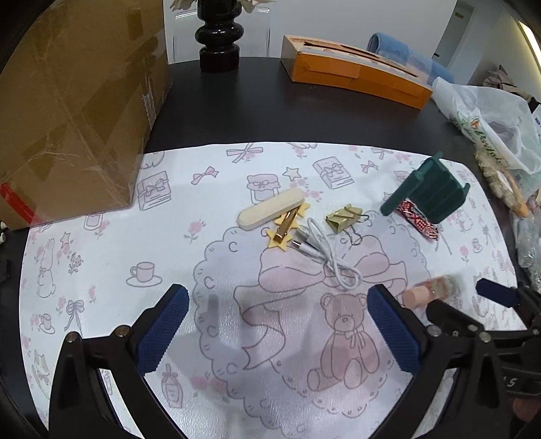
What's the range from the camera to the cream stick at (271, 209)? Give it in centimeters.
~17.9 centimeters

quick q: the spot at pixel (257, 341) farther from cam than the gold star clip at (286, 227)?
no

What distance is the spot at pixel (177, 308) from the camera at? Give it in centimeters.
~9.7 centimeters

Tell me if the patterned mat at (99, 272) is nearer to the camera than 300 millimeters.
yes

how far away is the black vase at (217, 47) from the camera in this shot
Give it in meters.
~0.286 meters

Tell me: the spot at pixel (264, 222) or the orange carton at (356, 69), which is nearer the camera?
the spot at pixel (264, 222)

